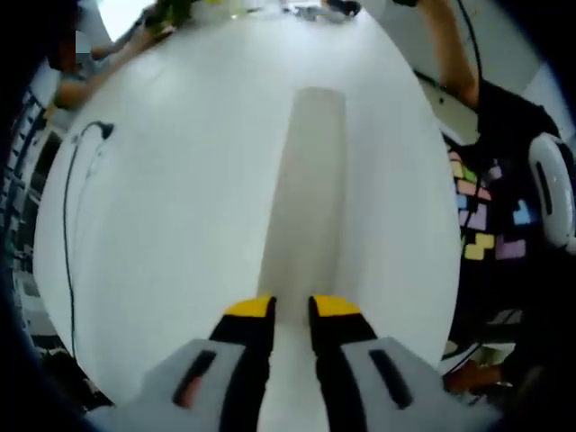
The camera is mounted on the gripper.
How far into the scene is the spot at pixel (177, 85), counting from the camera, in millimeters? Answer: 234 millimeters
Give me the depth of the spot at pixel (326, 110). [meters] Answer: 0.174 meters
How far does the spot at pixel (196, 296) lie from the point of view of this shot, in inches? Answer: 5.6 inches
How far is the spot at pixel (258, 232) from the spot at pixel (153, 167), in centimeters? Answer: 16.3 centimeters
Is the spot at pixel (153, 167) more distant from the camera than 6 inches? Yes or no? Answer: Yes
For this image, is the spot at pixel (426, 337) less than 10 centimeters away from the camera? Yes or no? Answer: No
